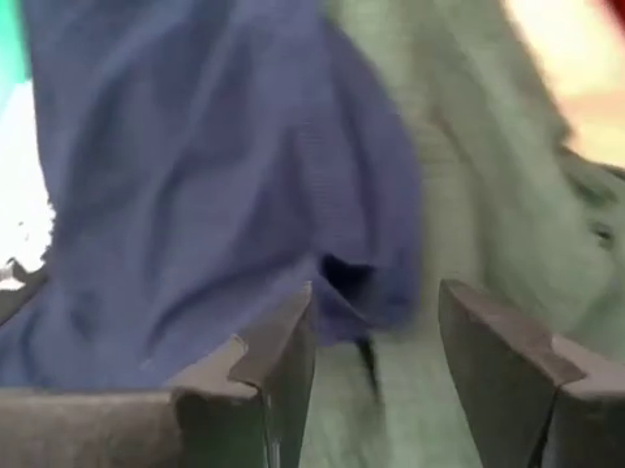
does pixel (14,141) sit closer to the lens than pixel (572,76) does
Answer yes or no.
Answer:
No
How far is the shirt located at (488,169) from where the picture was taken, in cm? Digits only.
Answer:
14.8
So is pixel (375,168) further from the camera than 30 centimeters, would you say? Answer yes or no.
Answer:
No
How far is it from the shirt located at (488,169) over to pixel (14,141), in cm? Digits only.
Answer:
36.6
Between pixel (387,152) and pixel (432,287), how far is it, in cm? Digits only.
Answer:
5.4
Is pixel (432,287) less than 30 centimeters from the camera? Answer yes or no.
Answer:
Yes
